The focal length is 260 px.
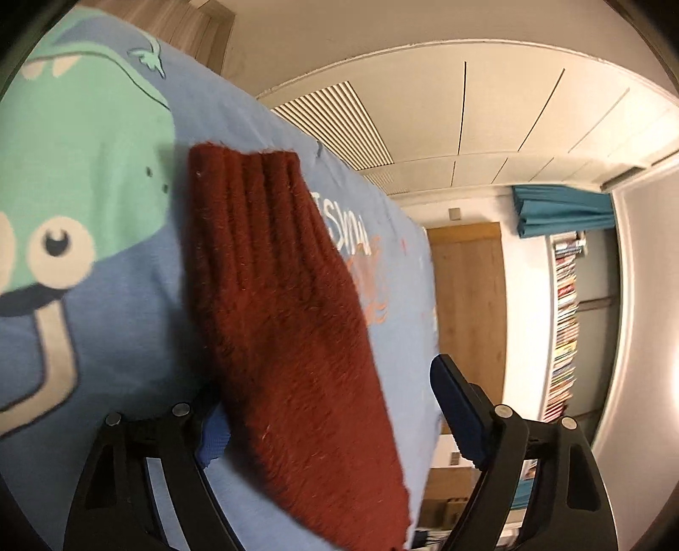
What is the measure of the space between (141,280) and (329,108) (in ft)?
2.636

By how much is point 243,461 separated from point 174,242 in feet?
0.332

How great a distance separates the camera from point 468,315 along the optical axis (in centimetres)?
162.3

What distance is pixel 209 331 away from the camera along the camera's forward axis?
0.093m

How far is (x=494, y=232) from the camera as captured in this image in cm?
151.6

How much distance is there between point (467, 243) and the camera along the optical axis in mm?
1591

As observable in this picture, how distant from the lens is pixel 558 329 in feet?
4.666

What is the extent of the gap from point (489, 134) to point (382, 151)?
0.487 metres

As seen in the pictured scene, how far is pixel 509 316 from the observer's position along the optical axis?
1.566 metres

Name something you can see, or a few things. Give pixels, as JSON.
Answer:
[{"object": "sleeve", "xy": [289, 305]}]

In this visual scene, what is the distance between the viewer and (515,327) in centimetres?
155.2

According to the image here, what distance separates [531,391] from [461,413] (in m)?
2.186

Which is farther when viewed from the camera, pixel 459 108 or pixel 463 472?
pixel 463 472

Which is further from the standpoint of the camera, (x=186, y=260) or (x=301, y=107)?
(x=301, y=107)

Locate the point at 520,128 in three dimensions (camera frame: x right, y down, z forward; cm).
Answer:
(73.2, -63.7, 73.4)

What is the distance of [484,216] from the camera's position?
1.589m

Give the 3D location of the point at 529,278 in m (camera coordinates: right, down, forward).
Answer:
(1.328, -0.036, 1.496)

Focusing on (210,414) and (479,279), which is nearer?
(210,414)
